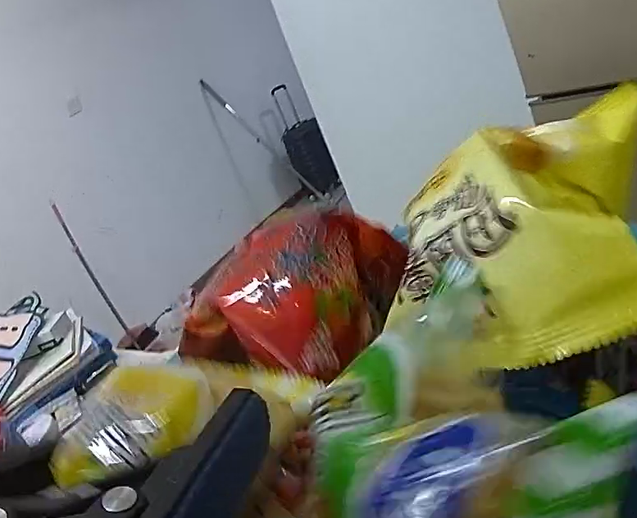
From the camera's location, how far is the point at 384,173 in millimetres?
1926

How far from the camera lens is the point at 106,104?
2544 mm

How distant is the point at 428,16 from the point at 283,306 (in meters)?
1.56

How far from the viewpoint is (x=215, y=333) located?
241 mm

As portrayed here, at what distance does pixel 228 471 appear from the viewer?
3.75 inches

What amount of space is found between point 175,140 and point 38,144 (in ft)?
2.90

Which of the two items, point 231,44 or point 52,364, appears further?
point 231,44

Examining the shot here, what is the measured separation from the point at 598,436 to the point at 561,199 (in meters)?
0.09

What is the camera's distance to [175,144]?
113.87 inches

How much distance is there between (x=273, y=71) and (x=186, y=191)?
3.756 ft

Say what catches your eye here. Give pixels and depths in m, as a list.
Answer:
- yellow bag (529, 268): 0.136 m
- red bag (290, 293): 0.208 m

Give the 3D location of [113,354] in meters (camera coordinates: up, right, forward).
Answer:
(-0.125, -0.285, 0.641)

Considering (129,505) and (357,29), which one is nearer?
(129,505)

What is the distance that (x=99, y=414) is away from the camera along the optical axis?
0.17 metres

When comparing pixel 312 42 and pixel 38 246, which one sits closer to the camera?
pixel 312 42

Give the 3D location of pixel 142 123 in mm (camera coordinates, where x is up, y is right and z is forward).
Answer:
(754, -1048, 2720)

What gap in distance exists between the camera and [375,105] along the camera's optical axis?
1783mm

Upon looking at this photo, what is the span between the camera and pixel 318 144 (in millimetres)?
3396
